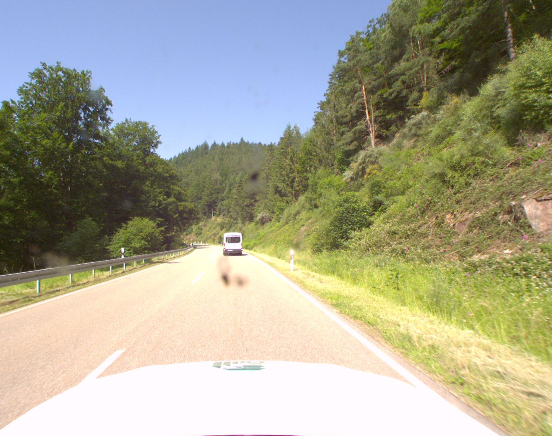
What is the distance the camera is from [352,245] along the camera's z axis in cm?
1953

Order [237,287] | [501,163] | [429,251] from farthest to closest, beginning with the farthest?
[501,163], [429,251], [237,287]

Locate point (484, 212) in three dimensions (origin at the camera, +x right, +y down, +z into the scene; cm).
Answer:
(757, -14, 1307)

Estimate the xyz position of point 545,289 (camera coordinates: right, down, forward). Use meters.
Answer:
(5.50, 1.50, 7.39)

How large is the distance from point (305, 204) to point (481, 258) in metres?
36.5

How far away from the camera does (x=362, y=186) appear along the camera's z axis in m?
37.6

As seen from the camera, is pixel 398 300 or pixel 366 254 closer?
pixel 398 300

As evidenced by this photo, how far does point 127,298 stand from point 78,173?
40.5 metres

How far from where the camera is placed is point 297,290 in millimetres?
9859

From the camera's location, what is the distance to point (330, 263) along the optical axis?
1563cm

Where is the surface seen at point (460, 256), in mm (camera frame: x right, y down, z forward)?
(6207, 1344, 11878)

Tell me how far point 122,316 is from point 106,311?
696 millimetres

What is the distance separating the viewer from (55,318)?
598cm

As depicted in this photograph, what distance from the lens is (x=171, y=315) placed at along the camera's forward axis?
6.46 m

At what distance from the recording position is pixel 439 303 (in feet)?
23.6

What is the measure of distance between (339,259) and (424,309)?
340 inches

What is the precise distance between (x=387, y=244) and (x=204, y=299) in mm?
10637

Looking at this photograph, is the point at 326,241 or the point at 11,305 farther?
the point at 326,241

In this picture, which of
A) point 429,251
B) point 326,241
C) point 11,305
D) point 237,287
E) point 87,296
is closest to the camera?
point 11,305

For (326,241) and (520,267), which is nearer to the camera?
(520,267)

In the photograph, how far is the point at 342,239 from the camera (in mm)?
19901

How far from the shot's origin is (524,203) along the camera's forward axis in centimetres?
1133

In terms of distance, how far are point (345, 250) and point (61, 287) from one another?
14211 millimetres
